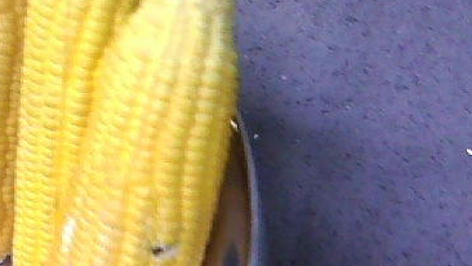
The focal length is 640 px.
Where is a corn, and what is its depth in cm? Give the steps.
Position in the image: (133, 220)
Endpoints: (77, 168), (214, 205)
Span in the image = √((214 − 77)² + (205 − 168)²) = 142 px
Real span ≈ 4.7 cm
Distance = focal length × real span / span in the image = 640 × 4.7 / 142 = 21.2 cm
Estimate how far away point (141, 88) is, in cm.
19.1
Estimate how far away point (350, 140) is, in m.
0.371
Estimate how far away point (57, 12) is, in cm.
22.0
